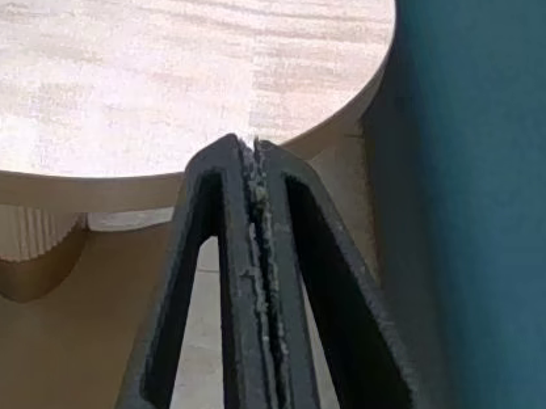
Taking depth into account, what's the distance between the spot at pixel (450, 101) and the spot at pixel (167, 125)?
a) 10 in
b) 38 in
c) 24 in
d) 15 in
c
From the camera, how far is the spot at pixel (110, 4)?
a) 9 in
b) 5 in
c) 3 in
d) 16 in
d
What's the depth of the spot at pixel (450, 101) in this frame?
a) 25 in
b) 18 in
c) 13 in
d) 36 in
d
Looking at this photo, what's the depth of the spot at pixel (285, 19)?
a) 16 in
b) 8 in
a
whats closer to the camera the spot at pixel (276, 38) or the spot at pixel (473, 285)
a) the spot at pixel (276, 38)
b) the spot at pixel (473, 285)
a
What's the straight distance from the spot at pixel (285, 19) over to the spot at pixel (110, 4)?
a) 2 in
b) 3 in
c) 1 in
b
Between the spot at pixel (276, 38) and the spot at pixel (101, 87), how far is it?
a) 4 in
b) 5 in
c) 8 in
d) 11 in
a
